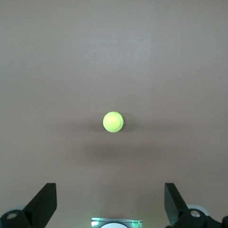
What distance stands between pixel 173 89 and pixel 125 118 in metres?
0.18

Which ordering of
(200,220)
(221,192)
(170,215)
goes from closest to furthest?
(200,220) → (170,215) → (221,192)

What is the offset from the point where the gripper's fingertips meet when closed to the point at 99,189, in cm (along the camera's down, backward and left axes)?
(20.9, -50.3, 4.9)

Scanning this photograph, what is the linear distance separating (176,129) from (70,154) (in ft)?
1.23

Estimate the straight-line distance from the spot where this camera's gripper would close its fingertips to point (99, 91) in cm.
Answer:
46.5

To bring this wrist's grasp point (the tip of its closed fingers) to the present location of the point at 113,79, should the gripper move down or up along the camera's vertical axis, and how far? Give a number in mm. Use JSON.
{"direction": "up", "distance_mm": 175}

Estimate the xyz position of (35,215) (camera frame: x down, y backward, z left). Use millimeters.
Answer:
(65, -118, 50)

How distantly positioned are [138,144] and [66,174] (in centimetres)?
28.2

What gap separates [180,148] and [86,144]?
32.6cm

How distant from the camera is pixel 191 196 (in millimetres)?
647

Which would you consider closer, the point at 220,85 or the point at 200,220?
the point at 200,220

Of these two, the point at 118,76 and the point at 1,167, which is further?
the point at 1,167

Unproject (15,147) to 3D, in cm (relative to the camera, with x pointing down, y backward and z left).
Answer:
(12.0, -65.9, 34.5)

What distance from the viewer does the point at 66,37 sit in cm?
58.2

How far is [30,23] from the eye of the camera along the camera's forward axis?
0.58 metres

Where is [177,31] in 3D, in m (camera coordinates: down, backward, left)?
(-0.255, -0.556, -0.195)

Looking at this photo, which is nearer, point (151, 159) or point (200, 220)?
point (200, 220)

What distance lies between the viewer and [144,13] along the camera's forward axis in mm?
553

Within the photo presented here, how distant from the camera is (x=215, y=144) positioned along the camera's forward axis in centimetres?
60.9

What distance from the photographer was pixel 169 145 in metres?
0.62

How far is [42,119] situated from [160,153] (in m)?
0.42

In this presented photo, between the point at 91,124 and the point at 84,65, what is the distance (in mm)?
192

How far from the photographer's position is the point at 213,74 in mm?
571

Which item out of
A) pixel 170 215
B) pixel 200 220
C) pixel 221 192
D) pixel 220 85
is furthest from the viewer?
pixel 221 192

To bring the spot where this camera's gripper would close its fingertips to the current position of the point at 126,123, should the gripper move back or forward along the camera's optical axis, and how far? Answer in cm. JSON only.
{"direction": "forward", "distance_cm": 45.5}

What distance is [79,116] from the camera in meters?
0.62

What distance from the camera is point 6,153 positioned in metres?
0.67
